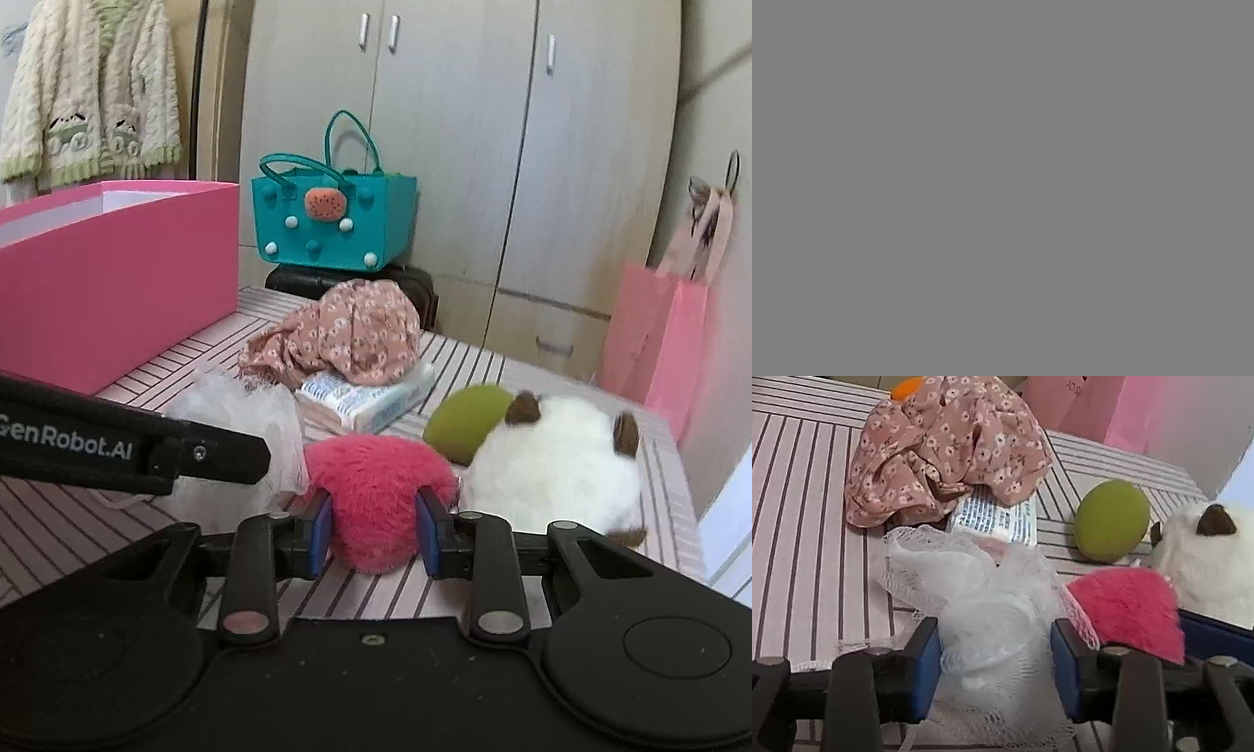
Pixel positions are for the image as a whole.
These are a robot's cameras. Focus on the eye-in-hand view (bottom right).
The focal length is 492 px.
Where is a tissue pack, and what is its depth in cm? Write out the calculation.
Location: (995, 517)
Endpoints: (951, 513), (1036, 528)
Size in pixels = sqrt((1036 - 951)**2 + (528 - 513)**2) = 86 px
Actual size ~ 4.2 cm
Distance from the camera = focal length * actual size / size in pixels = 492 * 4.2 / 86 = 24.0 cm
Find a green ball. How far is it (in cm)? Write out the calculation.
Location: (1112, 520)
Endpoints: (1078, 505), (1143, 537)
Size in pixels = sqrt((1143 - 1078)**2 + (537 - 505)**2) = 72 px
Actual size ~ 4.0 cm
Distance from the camera = focal length * actual size / size in pixels = 492 * 4.0 / 72 = 27.3 cm
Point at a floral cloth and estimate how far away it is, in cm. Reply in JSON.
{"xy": [946, 445], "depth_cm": 22.0}
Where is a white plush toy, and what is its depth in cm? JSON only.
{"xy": [1223, 563], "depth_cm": 20.3}
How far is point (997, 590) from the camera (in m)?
0.15
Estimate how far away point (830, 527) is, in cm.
21.6
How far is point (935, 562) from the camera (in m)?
0.16
